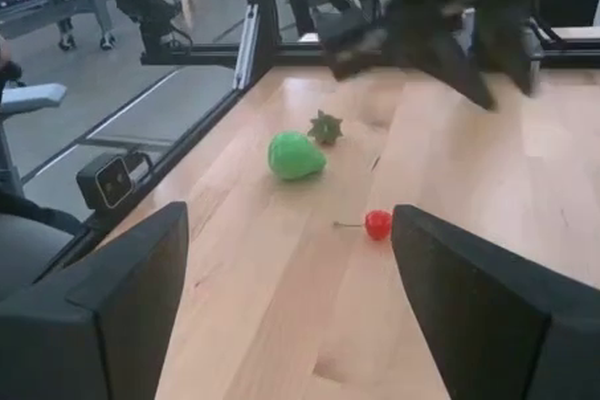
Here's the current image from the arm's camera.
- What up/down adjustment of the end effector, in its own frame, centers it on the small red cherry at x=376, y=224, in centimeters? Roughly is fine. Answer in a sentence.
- The up/down offset of the small red cherry at x=376, y=224 from the tool axis, in the end effector's frame, is 12 cm down.
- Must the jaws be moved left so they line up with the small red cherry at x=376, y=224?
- No
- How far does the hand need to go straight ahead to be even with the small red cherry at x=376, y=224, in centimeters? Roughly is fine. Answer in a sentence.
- The remaining forward travel before the fingers are even with the small red cherry at x=376, y=224 is 22 cm.
